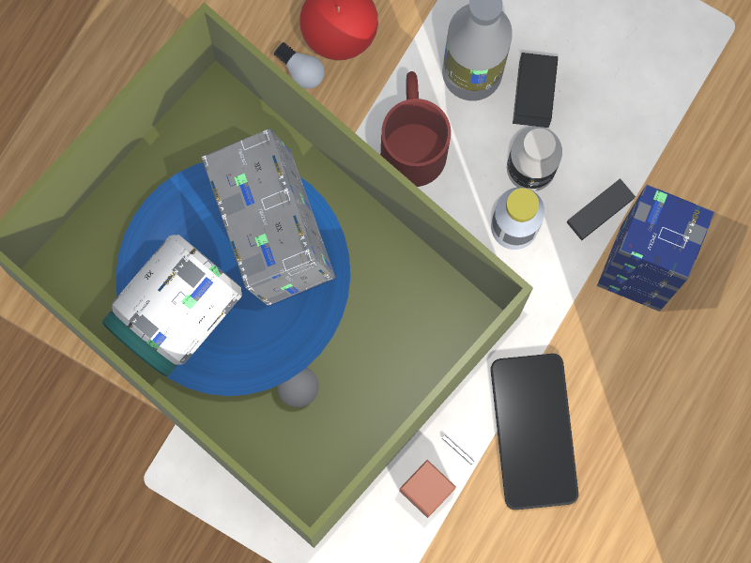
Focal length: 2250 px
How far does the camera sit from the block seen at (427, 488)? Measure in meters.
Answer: ~2.12 m
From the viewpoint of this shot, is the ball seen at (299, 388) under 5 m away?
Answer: yes
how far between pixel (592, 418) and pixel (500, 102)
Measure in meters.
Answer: ~0.33 m
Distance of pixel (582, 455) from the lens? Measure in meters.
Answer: ~2.16 m
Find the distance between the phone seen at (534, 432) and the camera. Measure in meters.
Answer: ~2.16 m
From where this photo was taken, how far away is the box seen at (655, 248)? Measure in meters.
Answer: ~2.00 m
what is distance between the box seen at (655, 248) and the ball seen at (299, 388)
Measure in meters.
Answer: ~0.37 m
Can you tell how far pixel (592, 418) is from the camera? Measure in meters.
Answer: ~2.17 m
